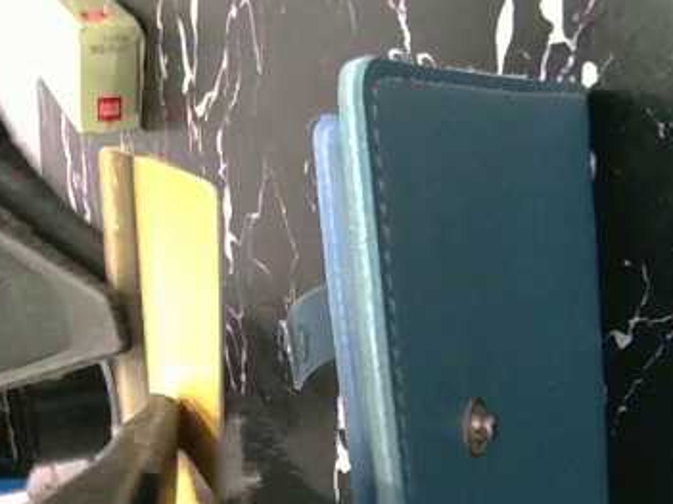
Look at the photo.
What is the distance between point x=288, y=493 and point x=652, y=432, measured point to point? In m, please. Reply in plain English. -> In the real scene, point x=288, y=493 and point x=652, y=432 are separated by 0.094 metres, point to point.
How far is point x=652, y=432 beyond point x=288, y=493 as seen from the camera? In m, please. Reply in plain English. -> Seen from the camera, point x=652, y=432 lies further off than point x=288, y=493 by about 0.068 metres.
Could you check which is nearer to the camera, point x=639, y=108 or point x=382, y=449? Reply in plain English. -> When point x=639, y=108 and point x=382, y=449 are compared by distance to the camera, the closer is point x=382, y=449.
distance from camera to point x=225, y=169? In m, please. Reply in plain English. -> The range from the camera to point x=225, y=169 is 0.336 metres.
